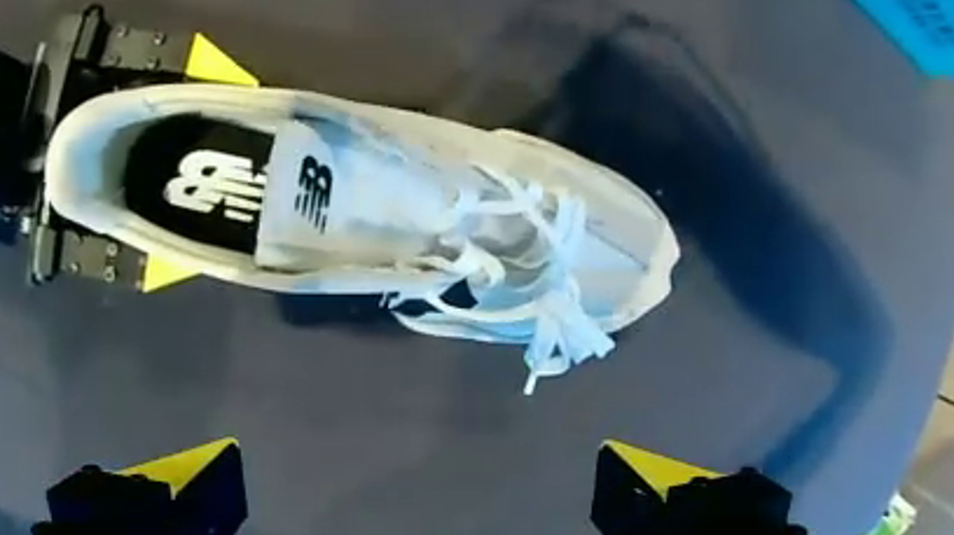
[INFO] the thin white tongue located at column 344, row 204 real width: 0.042 m
[INFO] distance between the white shoe located at column 197, row 174 and the thin white tongue located at column 344, row 204: 0.091 m
[INFO] the white shoe located at column 197, row 174 camera range: 0.206 m
[INFO] the thin white tongue located at column 344, row 204 camera range: 0.162 m
